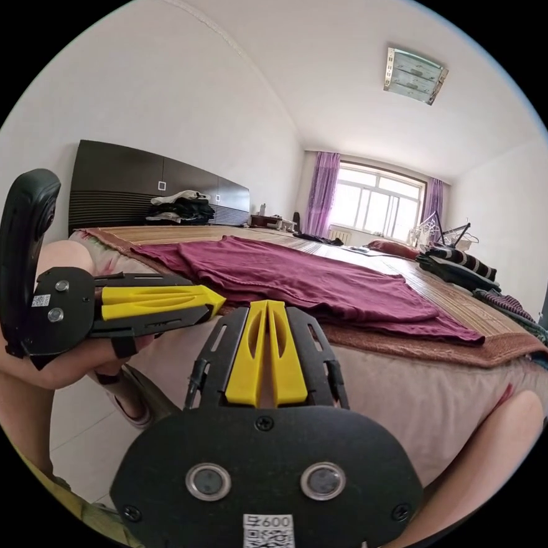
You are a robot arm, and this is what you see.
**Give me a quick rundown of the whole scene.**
It's a bedroom seen through a fisheye lens, with a maroon garment spread out on a bed and piles of clothes near the edges. A bright window with purple curtains is at the far end, and a light fixture is on the ceiling. Two black grippers with yellow fingers are in the foreground, with a person's bare legs visible at the sides.

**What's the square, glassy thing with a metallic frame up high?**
It's a ceiling light.

**Less than 0.48 metres between the lens and the dark headboard near x=125, y=186? True or false?**
False

